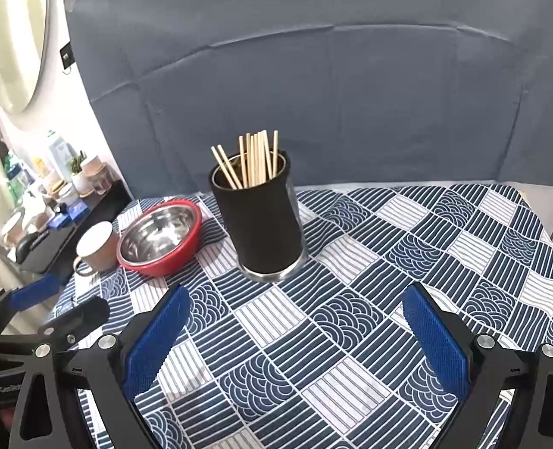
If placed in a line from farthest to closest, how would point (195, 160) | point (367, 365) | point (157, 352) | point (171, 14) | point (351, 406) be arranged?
point (195, 160) → point (171, 14) → point (367, 365) → point (351, 406) → point (157, 352)

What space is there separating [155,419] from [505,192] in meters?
0.725

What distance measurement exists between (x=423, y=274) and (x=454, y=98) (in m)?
0.311

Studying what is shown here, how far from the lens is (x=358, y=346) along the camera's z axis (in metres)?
0.289

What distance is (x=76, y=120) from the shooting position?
1.779ft

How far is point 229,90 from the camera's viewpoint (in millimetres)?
434

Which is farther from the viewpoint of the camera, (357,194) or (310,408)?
(357,194)

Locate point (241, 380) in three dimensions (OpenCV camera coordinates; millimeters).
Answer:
(-45, 191, 283)

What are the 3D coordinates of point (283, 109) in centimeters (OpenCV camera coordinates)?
(1.1, -20.4, 44.2)

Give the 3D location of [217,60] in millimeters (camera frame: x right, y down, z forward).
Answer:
(-110, -287, 395)

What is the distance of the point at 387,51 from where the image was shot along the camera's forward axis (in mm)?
330

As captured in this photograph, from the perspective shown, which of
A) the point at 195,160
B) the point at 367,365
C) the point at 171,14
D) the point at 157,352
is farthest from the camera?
the point at 195,160

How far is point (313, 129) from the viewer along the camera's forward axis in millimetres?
457

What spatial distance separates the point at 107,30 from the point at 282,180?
0.518 metres

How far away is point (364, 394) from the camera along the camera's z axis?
241mm

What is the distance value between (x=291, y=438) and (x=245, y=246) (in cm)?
25.5

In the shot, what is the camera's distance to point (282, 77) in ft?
1.313

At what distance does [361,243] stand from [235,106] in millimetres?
331

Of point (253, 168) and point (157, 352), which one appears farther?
point (253, 168)

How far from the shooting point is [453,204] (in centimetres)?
41.5

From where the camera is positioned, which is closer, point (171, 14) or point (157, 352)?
point (157, 352)

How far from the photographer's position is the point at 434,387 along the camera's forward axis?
221mm

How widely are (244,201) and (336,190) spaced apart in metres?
0.271
